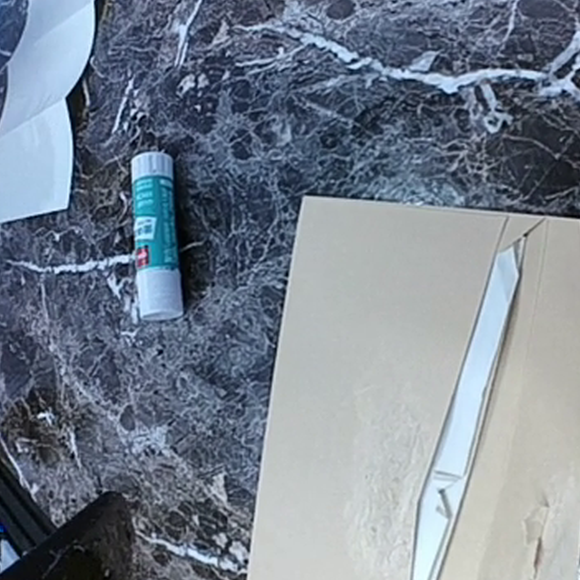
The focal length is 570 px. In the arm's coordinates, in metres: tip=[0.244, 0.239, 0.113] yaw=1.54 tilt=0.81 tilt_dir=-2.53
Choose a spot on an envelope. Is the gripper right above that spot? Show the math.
Envelope: at (424, 480)
Where the gripper would land: (527, 439)
Gap right in the image ~ -0.039 m
Gap up in the image ~ -0.017 m
Image right, in the arm's axes = (cos(yaw), sin(yaw)) = (cos(1.54), sin(1.54)) = (0.031, 1.000)
Image up, in the arm's axes = (-sin(yaw), cos(yaw)) = (-1.000, 0.031)
Move = gap right * image right + gap up * image up = -0.039 * (0.031, 1.000) + (-0.017) * (-1.000, 0.031) = (0.016, -0.040) m
Goal = tip + move = (0.244, 0.239) + (0.016, -0.040) = (0.260, 0.199) m
Distance to move = sqrt(0.016**2 + (-0.040)**2) = 0.043 m
Lined up (within 0.02 m)? 0.043 >= 0.02, so no
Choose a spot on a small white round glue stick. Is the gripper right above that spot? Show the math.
Small white round glue stick: at (160, 304)
Where the gripper would land: (527, 439)
Gap right in the image ~ -0.178 m
Gap up in the image ~ 0.052 m
Image right, in the arm's axes = (cos(yaw), sin(yaw)) = (cos(1.54), sin(1.54)) = (0.031, 1.000)
Image up, in the arm's axes = (-sin(yaw), cos(yaw)) = (-1.000, 0.031)
Move = gap right * image right + gap up * image up = -0.178 * (0.031, 1.000) + 0.052 * (-1.000, 0.031) = (-0.058, -0.176) m
Goal = tip + move = (0.244, 0.239) + (-0.058, -0.176) = (0.186, 0.063) m
Distance to move = sqrt((-0.058)**2 + (-0.176)**2) = 0.185 m
Lined up (within 0.02 m)? 0.185 >= 0.02, so no
